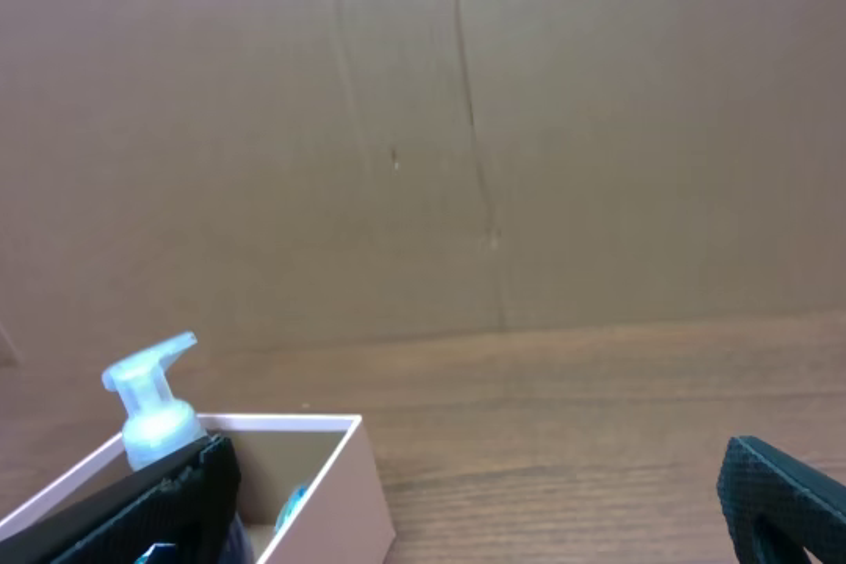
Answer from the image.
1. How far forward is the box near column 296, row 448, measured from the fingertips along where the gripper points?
About 20.6 cm.
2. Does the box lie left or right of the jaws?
Left.
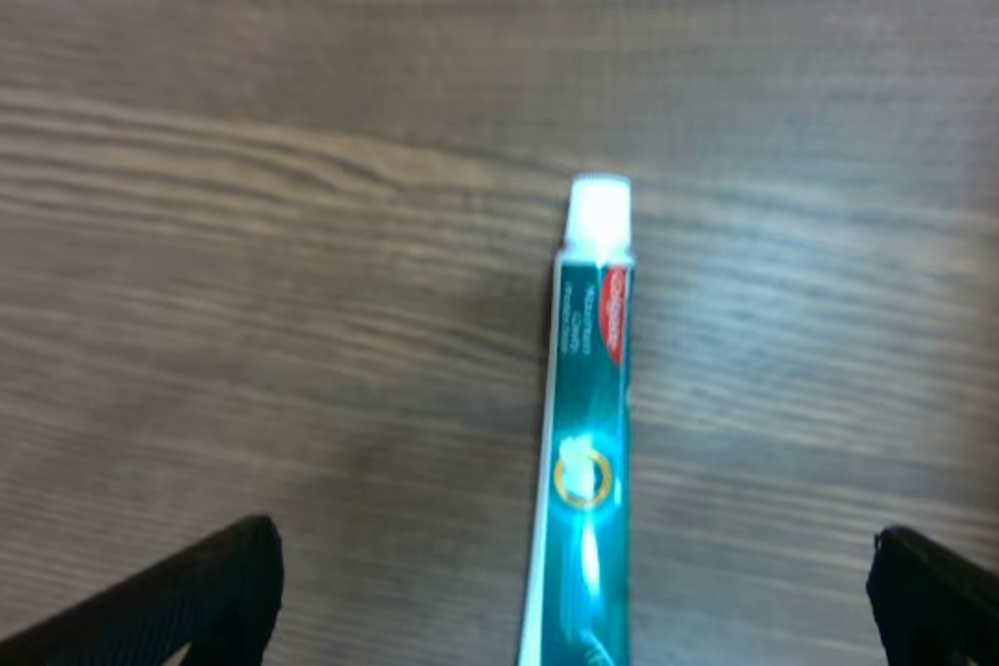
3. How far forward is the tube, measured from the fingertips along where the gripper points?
About 3.6 cm.
